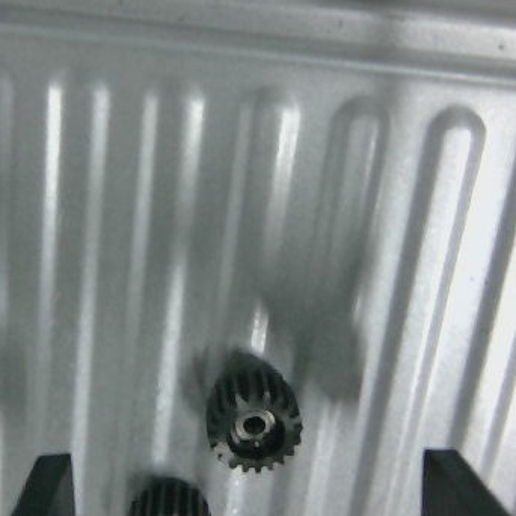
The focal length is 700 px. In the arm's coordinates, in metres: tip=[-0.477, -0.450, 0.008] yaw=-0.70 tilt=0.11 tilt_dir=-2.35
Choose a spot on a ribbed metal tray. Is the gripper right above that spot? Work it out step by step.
Ribbed metal tray: pixel (121, 159)
Where the gripper would land: (244, 478)
Error right in the picture ≈ -0.026 m
Error up in the picture ≈ 0.073 m
Picture right, in the arm's axes = (cos(yaw), sin(yaw)) = (cos(-0.70), sin(-0.70)) = (0.765, -0.644)
Picture up, in the arm's axes = (-sin(yaw), cos(yaw)) = (0.644, 0.765)
Move = error right × picture right + error up × picture up = -0.026 × (0.765, -0.644) + 0.073 × (0.644, 0.765) = (0.027, 0.073) m
New position = tip + move = (-0.477, -0.450) + (0.027, 0.073) = (-0.450, -0.377) m
Length of the move = √(0.027² + 0.073²) = 0.078 m
Lined up (within 0.02 m)? 0.078 ≥ 0.02, so no
